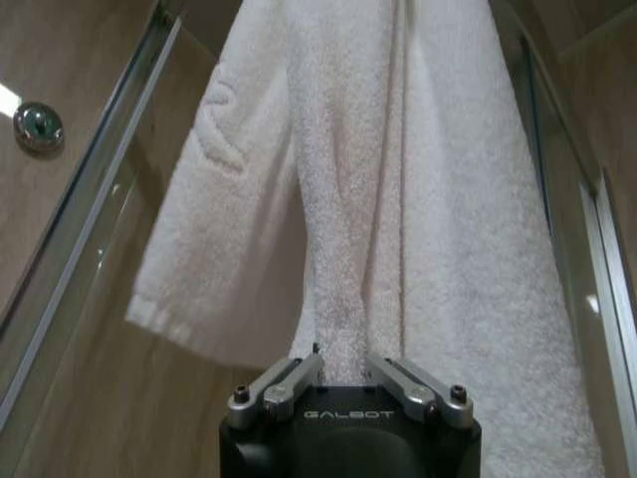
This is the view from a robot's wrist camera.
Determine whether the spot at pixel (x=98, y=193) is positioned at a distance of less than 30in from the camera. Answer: yes
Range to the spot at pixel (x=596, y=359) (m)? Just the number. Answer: 0.603
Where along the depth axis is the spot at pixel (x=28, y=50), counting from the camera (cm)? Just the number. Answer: 77.0
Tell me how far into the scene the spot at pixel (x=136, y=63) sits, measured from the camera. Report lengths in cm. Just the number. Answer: 56.2
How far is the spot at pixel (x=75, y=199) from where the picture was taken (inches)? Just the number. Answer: 17.9
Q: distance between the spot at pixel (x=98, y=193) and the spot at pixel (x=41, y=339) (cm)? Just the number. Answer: 15.5
